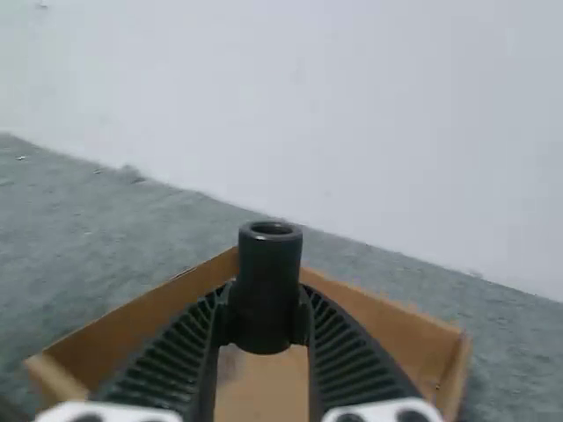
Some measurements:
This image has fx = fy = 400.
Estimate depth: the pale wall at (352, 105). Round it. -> Approx. 39 cm.
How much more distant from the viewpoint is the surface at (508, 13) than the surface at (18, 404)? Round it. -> Approx. 12 cm.
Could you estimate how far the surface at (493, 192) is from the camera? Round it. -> Approx. 37 cm.
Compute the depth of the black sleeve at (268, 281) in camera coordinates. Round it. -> Approx. 11 cm.
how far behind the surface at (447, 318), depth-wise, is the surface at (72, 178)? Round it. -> Approx. 17 cm.
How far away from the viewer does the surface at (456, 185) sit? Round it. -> Approx. 38 cm.
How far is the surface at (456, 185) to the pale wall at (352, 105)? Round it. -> Approx. 13 cm.
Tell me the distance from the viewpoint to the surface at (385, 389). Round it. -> Approx. 8 cm.
